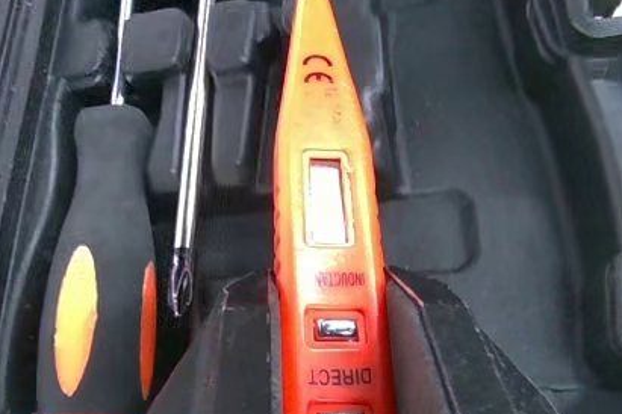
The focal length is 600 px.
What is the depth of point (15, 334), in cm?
12.7
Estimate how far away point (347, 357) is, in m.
0.09
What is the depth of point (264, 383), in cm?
6.7
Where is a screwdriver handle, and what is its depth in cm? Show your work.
Location: (99, 331)
Edge pixels: (49, 286), (156, 292)
Size in the image = √((156 - 49)² + (292 - 286)²) = 107 px
Actual size ≈ 2.2 cm
Depth = focal length × actual size / size in the image = 600 × 2.2 / 107 = 12.3 cm
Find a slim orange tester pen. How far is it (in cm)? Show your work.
Location: (332, 257)
Edge pixels: (274, 214), (378, 209)
Size in the image = √((378 - 274)² + (214 - 209)²) = 104 px
Actual size ≈ 1.7 cm
Depth = focal length × actual size / size in the image = 600 × 1.7 / 104 = 9.8 cm
